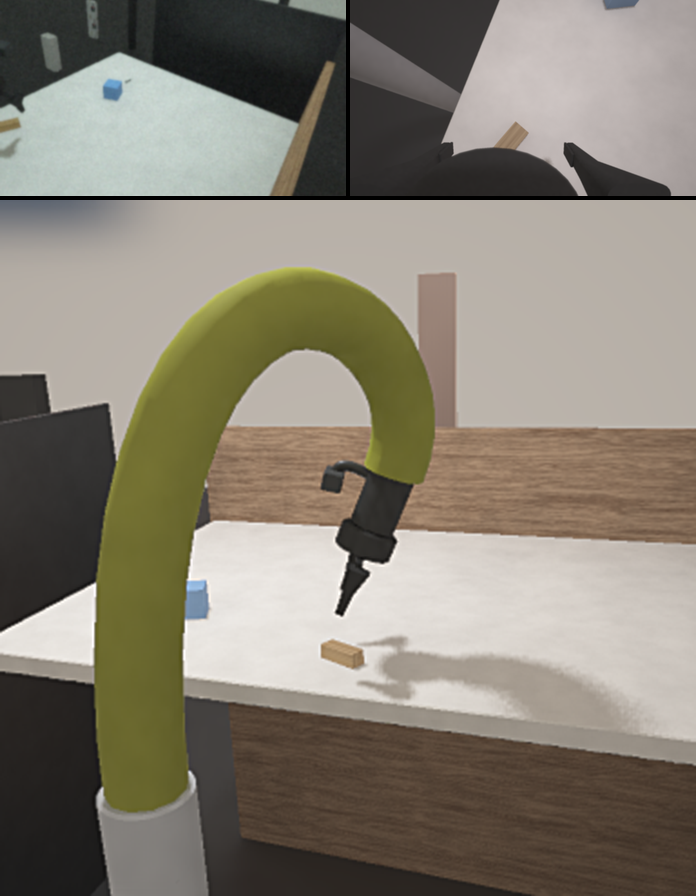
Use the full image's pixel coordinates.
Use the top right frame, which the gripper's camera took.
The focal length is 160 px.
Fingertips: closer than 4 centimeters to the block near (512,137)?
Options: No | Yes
No
